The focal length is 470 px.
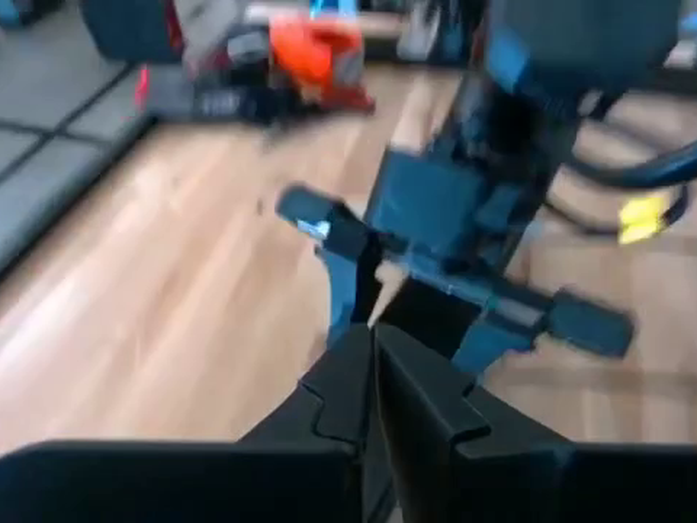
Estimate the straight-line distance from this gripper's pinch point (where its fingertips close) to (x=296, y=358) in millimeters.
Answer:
300

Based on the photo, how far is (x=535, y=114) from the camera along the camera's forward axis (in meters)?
0.211

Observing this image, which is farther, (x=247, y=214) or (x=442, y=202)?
(x=247, y=214)

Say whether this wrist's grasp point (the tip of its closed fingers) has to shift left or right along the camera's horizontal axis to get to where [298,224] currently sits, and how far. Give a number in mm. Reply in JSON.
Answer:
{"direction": "left", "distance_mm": 32}

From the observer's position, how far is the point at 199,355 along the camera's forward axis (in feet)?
1.315

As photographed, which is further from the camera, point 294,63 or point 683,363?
point 294,63

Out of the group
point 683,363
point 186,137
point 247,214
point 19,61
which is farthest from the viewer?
point 19,61

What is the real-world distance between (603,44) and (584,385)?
0.299 m

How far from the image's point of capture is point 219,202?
535 millimetres

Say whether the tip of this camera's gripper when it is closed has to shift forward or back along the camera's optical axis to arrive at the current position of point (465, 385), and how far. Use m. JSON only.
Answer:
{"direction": "back", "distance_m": 0.035}

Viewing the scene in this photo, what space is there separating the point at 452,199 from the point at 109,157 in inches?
20.63

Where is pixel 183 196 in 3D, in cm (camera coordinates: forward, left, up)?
(54.1, 19.3, 7.6)

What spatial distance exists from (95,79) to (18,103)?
0.436m

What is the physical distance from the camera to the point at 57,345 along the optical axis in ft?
1.331

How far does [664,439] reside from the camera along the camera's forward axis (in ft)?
1.164

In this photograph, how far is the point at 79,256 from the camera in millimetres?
478

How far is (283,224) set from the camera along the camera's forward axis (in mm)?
510

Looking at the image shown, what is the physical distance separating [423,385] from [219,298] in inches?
15.44

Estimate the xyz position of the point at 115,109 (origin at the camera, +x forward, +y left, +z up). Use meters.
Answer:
(2.458, 1.253, 0.815)

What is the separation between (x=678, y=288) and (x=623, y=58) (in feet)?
1.213

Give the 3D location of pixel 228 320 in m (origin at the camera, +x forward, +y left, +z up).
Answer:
(0.425, 0.110, -0.054)

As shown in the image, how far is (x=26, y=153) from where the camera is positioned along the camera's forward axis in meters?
2.202

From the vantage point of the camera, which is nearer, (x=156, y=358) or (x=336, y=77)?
(x=156, y=358)

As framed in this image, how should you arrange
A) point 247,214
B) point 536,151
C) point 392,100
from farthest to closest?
point 392,100, point 247,214, point 536,151

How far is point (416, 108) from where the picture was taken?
0.666 m

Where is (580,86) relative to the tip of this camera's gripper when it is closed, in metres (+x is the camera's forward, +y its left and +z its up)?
(0.063, -0.078, 0.083)

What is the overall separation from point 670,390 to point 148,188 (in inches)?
21.93
